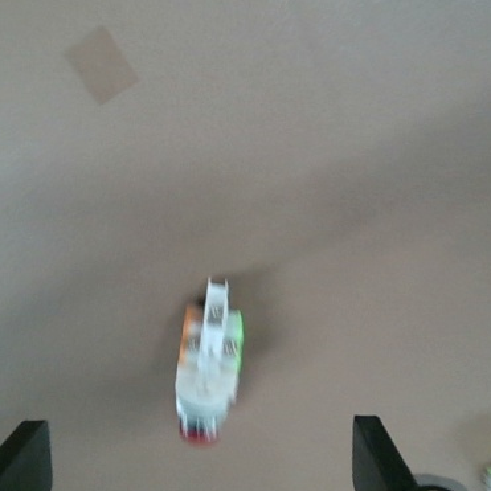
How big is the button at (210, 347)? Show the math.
Actual size ≈ 8.7 cm
Endpoints: (198, 443), (219, 283)
Size in pixels = √((219 - 198)² + (443 - 283)²) = 161 px
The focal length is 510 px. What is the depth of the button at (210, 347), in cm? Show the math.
Distance = focal length × actual size / size in pixels = 510 × 8.7 / 161 = 27.6 cm
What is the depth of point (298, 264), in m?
0.27
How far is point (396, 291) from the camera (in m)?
0.28
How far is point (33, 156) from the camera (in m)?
0.25
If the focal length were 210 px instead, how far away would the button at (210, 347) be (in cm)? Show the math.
Distance = focal length × actual size / size in pixels = 210 × 8.7 / 161 = 11.3 cm
